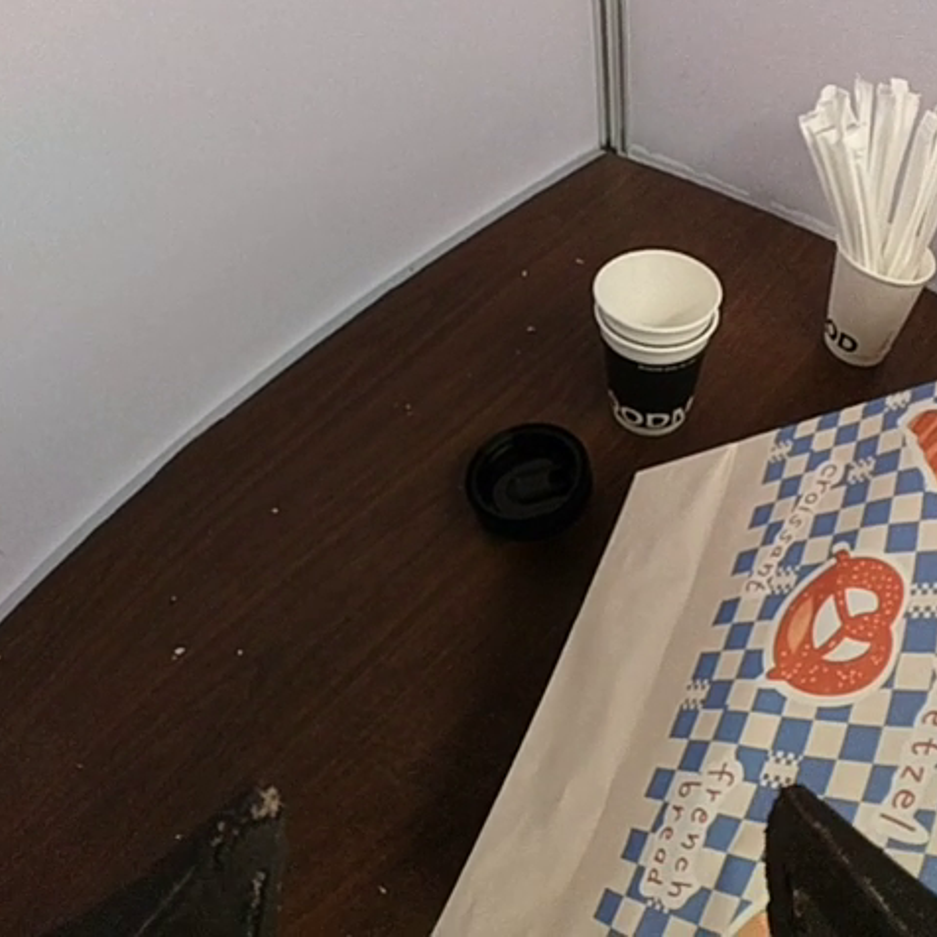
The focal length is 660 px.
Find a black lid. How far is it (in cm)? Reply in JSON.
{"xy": [530, 483], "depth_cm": 48.5}
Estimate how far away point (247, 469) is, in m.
0.545
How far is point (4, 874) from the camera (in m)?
0.346
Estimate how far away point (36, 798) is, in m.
0.384
